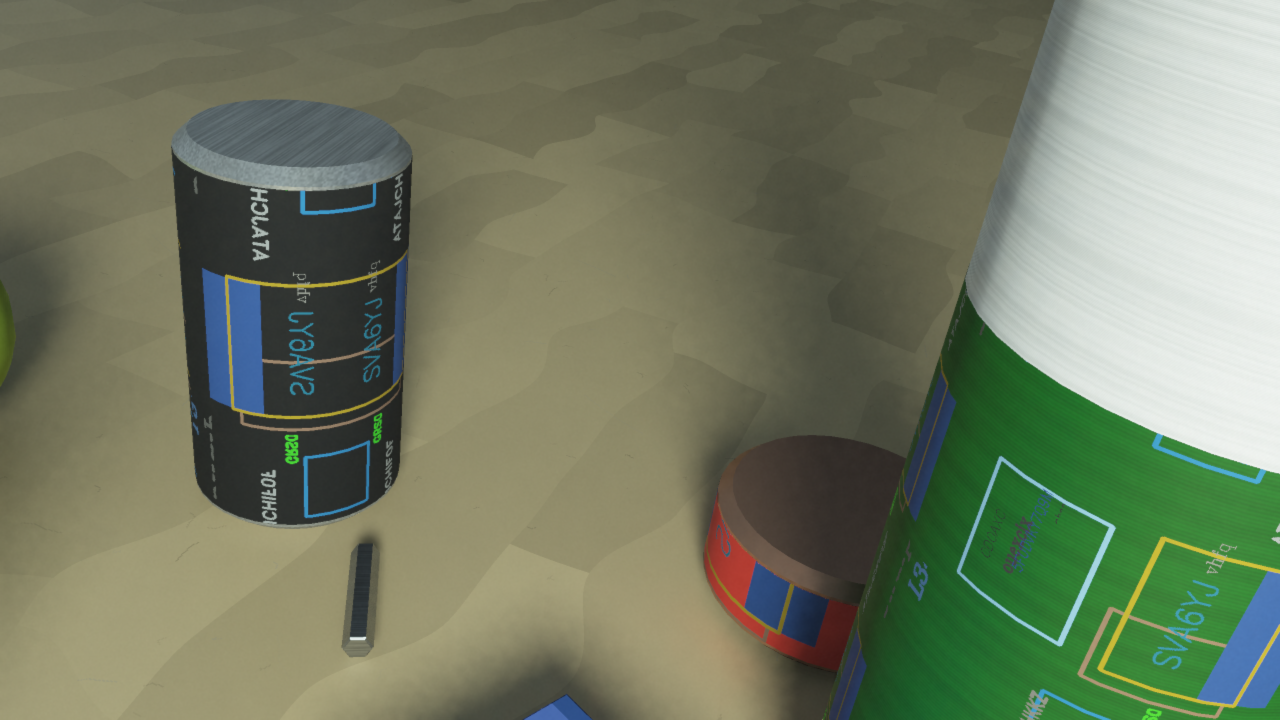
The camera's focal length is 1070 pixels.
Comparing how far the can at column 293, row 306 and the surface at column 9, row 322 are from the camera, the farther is the surface at column 9, row 322.
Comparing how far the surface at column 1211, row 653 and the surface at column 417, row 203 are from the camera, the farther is the surface at column 417, row 203.
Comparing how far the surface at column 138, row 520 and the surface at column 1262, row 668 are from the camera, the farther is the surface at column 138, row 520.
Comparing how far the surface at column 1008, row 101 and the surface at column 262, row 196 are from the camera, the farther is the surface at column 1008, row 101.
